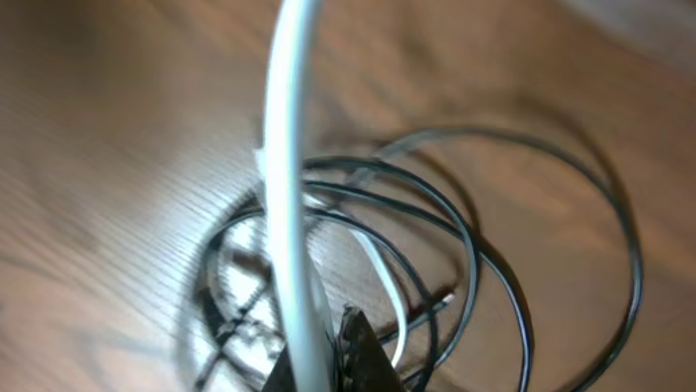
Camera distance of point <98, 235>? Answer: The camera is 0.27 metres from point <98, 235>.
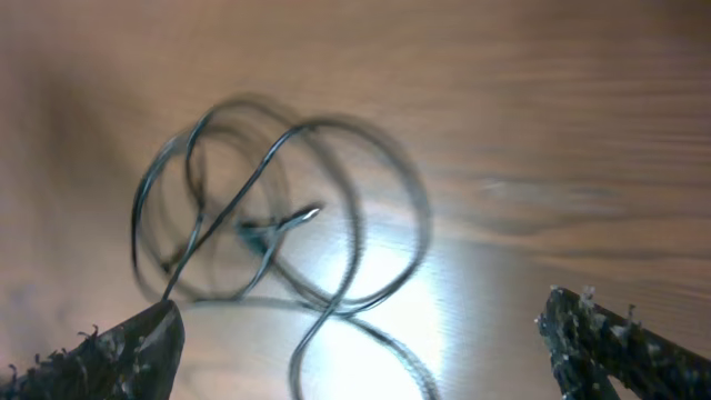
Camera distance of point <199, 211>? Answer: The camera is 0.35 metres from point <199, 211>.
